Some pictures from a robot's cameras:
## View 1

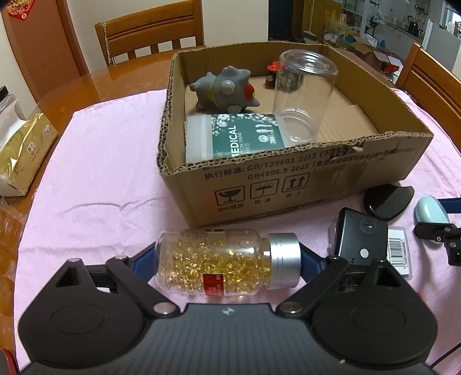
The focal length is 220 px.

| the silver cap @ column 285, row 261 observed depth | 11 centimeters. |
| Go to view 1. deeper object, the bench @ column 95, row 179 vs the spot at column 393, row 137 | The bench @ column 95, row 179. |
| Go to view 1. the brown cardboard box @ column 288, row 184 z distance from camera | 15 centimeters. |
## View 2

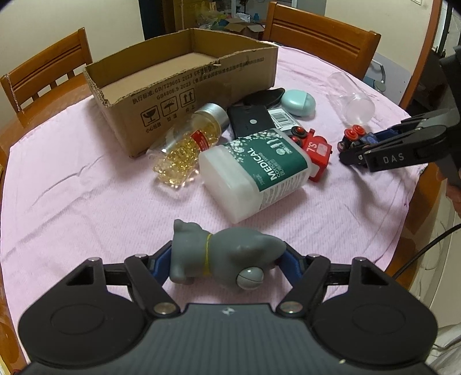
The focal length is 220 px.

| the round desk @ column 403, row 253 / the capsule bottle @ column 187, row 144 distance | 24 centimeters. |
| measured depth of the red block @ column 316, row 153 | 19 centimeters. |
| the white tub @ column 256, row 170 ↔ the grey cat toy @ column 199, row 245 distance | 7 centimeters. |
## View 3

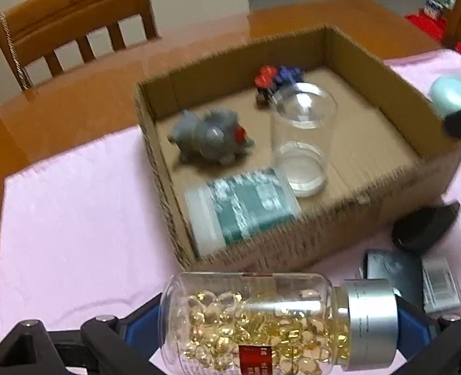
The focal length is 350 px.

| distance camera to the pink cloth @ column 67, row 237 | 33 centimeters. |
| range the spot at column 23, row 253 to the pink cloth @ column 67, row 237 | 6 centimeters. |
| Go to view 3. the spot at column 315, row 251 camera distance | 26 centimeters. |
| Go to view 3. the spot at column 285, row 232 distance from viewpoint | 22 centimeters. |
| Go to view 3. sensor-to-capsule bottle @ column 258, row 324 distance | 11 centimeters. |
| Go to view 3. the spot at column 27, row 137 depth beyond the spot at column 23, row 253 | 13 centimeters. |
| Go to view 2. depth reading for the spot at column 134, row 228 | 18 centimeters. |
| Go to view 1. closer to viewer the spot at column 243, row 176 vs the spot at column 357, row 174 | The spot at column 243, row 176. |
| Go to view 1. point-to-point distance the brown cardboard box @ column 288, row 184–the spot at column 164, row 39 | 74 centimeters. |
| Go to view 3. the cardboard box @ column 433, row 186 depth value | 26 centimeters. |
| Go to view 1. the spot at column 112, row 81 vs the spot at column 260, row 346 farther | The spot at column 112, row 81. |
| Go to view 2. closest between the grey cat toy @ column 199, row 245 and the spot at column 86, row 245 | The grey cat toy @ column 199, row 245. |
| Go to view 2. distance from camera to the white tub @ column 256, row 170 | 16 centimeters. |
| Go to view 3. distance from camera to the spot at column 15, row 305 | 29 centimeters. |
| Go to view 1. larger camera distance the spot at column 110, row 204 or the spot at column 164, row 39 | The spot at column 164, row 39. |
